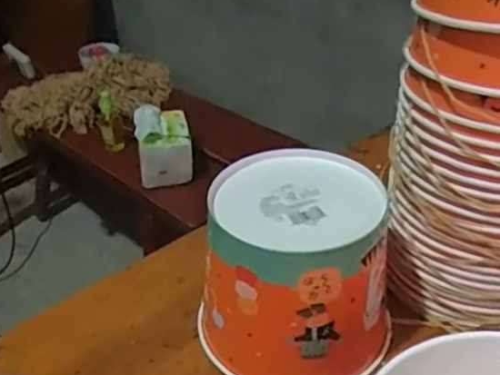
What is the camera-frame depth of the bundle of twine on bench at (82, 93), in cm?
133.2
